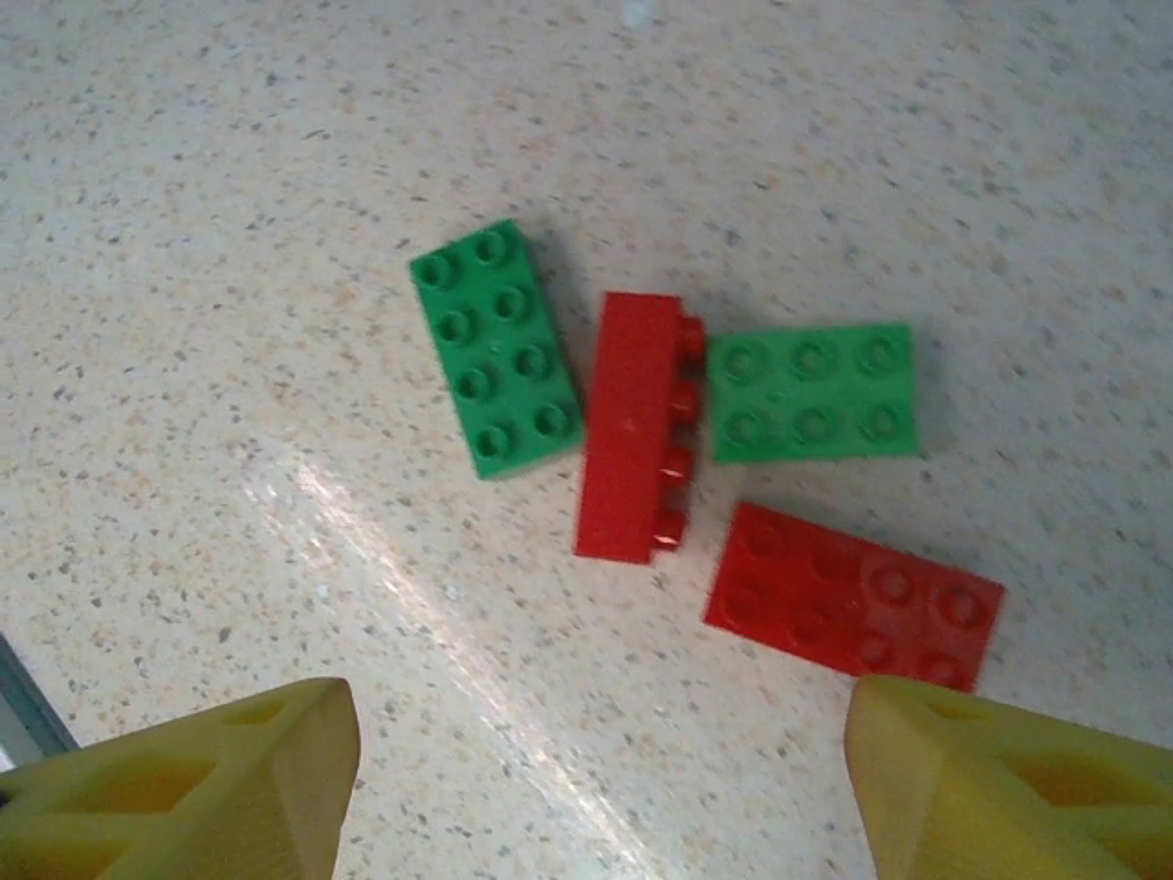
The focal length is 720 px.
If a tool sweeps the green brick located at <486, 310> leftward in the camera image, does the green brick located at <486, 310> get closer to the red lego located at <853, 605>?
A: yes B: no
B

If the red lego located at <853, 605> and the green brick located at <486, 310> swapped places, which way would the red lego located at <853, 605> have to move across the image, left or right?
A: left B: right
A

